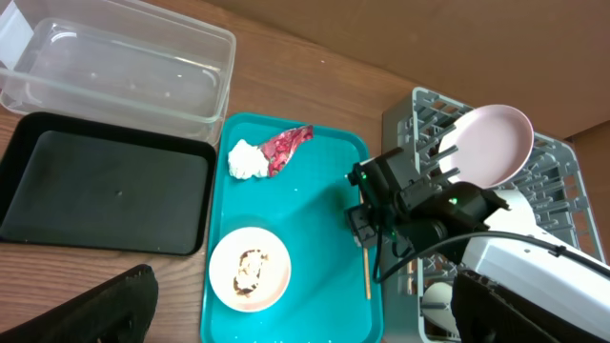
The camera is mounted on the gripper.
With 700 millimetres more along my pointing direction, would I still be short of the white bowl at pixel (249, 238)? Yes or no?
no
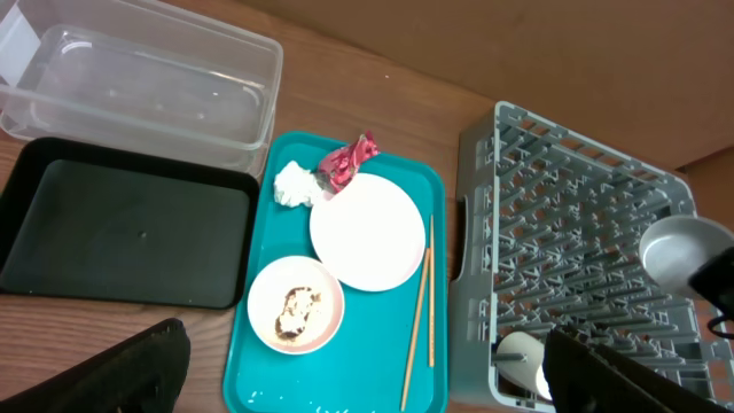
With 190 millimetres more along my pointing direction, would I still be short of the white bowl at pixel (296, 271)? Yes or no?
yes
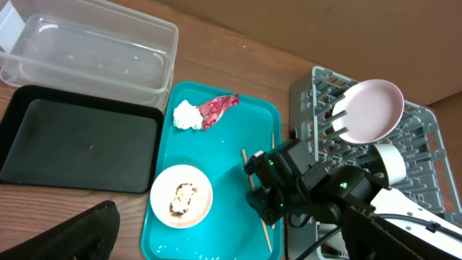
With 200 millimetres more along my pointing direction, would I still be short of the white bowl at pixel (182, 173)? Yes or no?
yes
